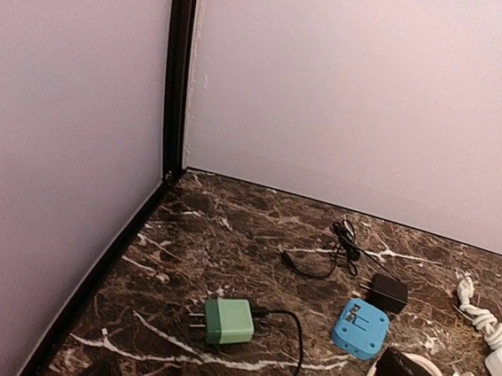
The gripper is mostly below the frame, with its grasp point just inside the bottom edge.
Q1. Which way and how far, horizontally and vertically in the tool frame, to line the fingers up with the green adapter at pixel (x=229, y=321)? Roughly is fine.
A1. 2 cm to the left and 12 cm down

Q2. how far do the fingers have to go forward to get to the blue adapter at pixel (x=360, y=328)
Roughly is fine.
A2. 16 cm

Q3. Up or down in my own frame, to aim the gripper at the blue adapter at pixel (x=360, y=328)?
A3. down

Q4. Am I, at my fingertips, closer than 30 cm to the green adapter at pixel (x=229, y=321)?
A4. yes

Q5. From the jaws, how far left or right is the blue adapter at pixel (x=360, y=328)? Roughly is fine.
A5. 12 cm to the right

